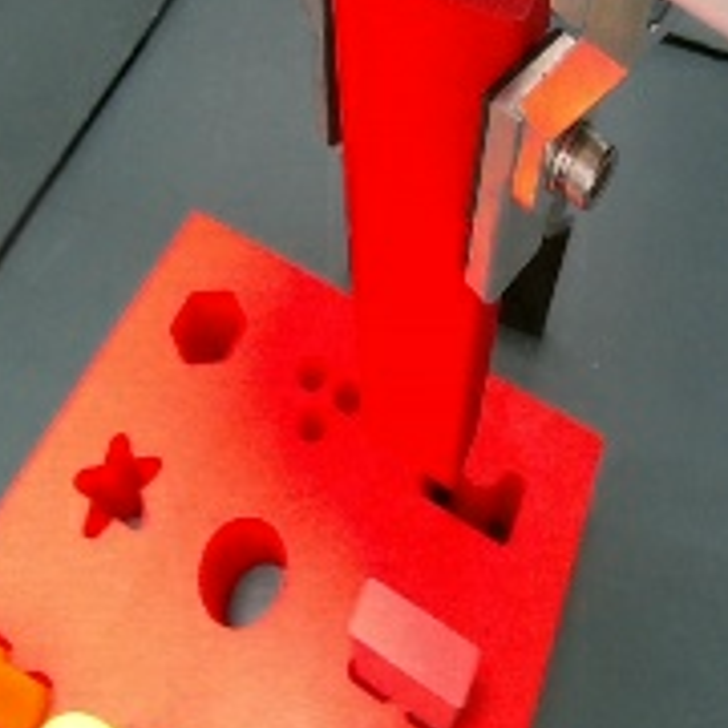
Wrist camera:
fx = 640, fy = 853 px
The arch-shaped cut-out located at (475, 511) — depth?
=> 29.7 cm
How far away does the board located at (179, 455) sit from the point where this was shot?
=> 29.0 cm
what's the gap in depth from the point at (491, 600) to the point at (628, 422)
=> 8.1 cm
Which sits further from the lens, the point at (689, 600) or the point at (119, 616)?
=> the point at (689, 600)
